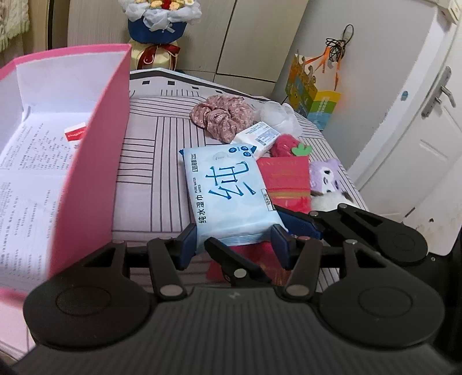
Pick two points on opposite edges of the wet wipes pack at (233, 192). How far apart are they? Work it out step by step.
Real size: about 6.1 cm
Opposite edges: (190, 201), (266, 187)
Size in pixels = sqrt((266 - 190)^2 + (201 - 187)^2) = 77 px
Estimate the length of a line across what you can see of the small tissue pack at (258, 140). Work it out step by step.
Real size: about 4.6 cm
Opposite edges: (243, 130), (270, 148)
Size in pixels = sqrt((270 - 243)^2 + (148 - 130)^2) = 32 px
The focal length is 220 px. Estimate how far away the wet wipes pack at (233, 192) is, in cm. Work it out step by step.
Depth = focal length * real size / size in pixels = 220 * 6.1 / 77 = 17.4 cm
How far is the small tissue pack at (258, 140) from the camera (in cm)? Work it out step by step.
Depth = focal length * real size / size in pixels = 220 * 4.6 / 32 = 31.6 cm
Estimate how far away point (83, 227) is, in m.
0.095
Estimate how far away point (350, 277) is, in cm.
6.1
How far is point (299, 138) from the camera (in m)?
0.406
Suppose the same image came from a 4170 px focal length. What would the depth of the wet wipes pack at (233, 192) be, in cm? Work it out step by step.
Depth = focal length * real size / size in pixels = 4170 * 6.1 / 77 = 330.4 cm
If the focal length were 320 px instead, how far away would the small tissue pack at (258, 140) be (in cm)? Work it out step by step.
Depth = focal length * real size / size in pixels = 320 * 4.6 / 32 = 46.0 cm
